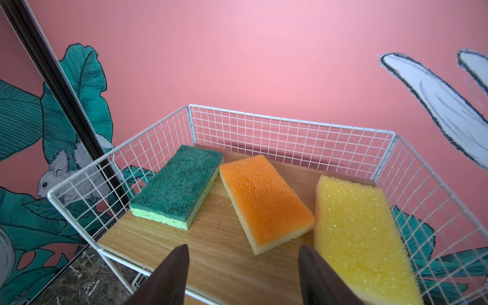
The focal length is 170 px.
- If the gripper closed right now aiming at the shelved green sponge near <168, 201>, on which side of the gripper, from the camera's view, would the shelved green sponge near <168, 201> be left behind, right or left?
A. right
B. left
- B
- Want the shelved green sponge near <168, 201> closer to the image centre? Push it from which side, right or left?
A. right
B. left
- B
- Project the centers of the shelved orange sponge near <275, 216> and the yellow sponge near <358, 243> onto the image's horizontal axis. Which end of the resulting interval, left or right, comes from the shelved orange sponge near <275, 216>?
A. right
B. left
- B
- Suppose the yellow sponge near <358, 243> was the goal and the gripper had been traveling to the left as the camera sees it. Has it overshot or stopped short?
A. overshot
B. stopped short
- A
